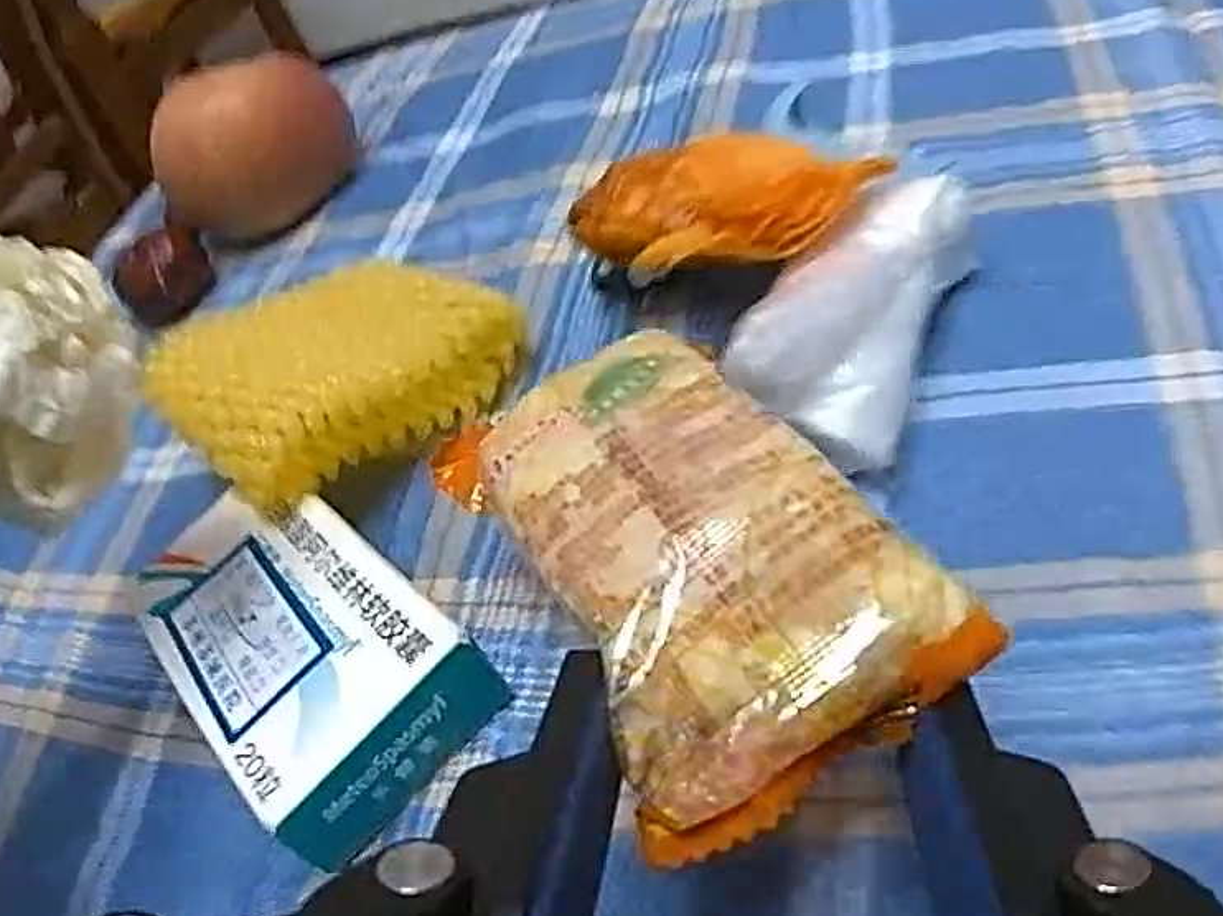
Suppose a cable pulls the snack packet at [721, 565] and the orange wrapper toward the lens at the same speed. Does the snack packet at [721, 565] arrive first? yes
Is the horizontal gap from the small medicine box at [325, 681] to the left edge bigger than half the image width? no
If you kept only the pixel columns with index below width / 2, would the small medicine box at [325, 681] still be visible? yes
